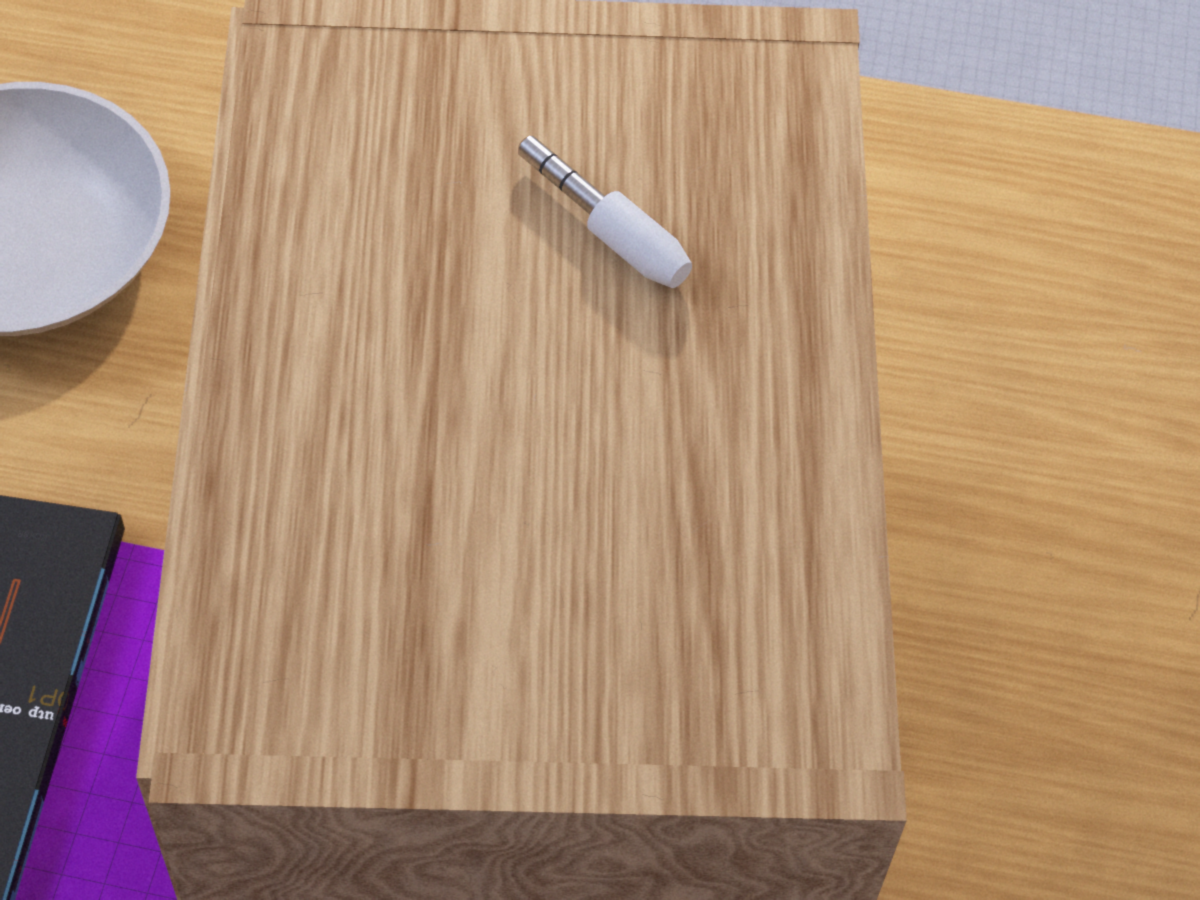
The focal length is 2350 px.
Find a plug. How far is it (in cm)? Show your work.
Position in the image: (614, 219)
Endpoints: (588, 228), (618, 192)
Span in pixels = √((618 - 588)² + (228 - 192)²) = 47 px
Actual span ≈ 1.2 cm
Depth = focal length × actual span / span in pixels = 2350 × 1.2 / 47 = 60.0 cm
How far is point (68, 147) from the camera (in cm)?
88.2
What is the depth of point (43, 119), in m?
0.880
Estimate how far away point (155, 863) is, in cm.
74.6
